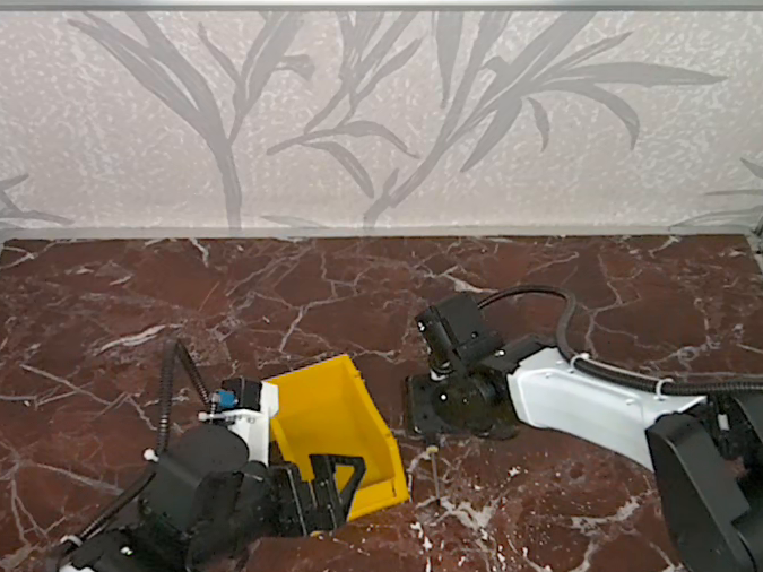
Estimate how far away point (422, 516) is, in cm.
95.5
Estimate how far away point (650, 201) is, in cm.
125.5
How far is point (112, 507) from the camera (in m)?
0.662
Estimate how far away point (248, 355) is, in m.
1.103
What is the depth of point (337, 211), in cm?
125.6
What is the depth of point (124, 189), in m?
1.222
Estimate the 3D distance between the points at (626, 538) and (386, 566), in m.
0.275
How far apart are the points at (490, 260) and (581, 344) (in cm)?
18.3
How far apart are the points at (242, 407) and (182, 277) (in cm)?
48.7
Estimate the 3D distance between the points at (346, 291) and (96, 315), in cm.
34.7
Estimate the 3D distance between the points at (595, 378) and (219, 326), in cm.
59.7
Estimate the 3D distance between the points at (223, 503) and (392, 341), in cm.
50.6
